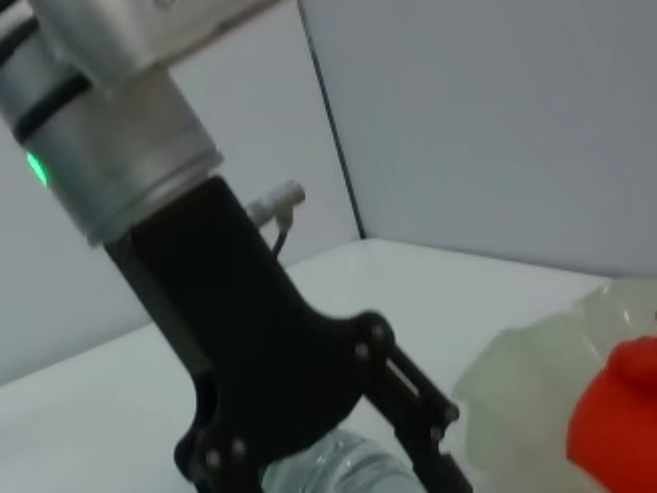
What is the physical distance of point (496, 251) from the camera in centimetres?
87.4

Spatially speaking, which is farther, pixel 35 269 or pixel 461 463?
pixel 35 269

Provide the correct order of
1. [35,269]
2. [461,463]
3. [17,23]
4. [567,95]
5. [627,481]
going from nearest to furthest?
[17,23]
[627,481]
[461,463]
[567,95]
[35,269]

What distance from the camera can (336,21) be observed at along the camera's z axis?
3.103ft

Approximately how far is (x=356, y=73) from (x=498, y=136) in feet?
0.538

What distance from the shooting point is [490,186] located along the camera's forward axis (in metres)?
0.853

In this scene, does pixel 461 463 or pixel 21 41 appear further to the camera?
pixel 461 463

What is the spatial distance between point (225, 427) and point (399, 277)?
50.6 centimetres

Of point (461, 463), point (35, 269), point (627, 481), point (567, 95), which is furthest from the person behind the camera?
point (35, 269)

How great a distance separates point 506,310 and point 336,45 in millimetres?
287

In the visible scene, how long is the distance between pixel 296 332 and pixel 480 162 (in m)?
0.465

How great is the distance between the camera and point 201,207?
394 mm

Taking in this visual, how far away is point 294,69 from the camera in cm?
98.5

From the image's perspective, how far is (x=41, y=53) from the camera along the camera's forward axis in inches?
14.76

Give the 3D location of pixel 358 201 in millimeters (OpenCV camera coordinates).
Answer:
(25, -37, 1016)

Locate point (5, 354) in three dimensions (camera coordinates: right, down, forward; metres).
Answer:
(-0.247, 0.082, 0.920)

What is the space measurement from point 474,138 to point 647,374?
401 millimetres

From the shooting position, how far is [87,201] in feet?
1.275

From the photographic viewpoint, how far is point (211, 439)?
404 millimetres

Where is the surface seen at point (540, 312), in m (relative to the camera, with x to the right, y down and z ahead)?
(0.129, 0.040, 0.755)

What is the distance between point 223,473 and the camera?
40.5 cm

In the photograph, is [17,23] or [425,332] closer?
[17,23]

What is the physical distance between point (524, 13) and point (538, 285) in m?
0.173
